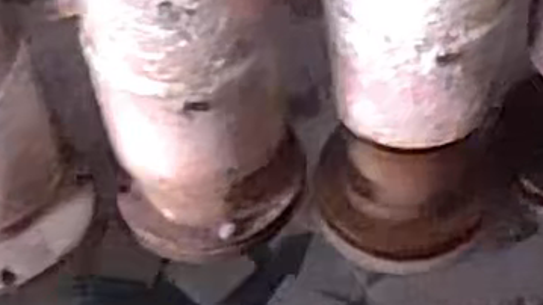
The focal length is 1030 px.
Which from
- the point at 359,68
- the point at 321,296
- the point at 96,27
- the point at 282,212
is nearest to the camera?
the point at 96,27

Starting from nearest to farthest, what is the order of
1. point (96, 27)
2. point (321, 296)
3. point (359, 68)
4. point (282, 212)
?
1. point (96, 27)
2. point (359, 68)
3. point (282, 212)
4. point (321, 296)

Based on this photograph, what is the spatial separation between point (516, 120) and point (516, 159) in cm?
2.7

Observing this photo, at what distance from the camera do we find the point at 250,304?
2.291 feet

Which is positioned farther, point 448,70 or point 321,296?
point 321,296

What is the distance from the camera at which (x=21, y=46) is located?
1.706ft

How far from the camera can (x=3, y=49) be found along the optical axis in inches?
20.00

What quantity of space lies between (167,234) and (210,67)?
152 millimetres

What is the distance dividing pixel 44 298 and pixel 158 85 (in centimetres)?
24.2

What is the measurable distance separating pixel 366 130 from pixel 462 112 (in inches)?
2.19

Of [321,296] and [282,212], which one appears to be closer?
[282,212]

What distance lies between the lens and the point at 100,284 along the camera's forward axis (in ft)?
2.29

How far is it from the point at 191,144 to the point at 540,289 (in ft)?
0.93

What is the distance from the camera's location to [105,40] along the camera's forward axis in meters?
0.50

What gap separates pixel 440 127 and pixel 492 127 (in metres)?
0.13

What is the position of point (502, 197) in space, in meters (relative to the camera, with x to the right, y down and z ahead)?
(0.159, 0.031, 0.701)

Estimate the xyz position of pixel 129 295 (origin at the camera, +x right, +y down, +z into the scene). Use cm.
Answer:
(-9.4, 9.5, 69.7)

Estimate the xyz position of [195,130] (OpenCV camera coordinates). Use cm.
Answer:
(-4.0, -1.2, 55.1)

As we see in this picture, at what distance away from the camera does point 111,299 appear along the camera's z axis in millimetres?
696

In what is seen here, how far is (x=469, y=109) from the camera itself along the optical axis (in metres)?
0.58

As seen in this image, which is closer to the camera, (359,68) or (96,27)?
(96,27)

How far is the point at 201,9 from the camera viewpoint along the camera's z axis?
0.48 metres

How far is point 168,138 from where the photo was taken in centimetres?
55.5
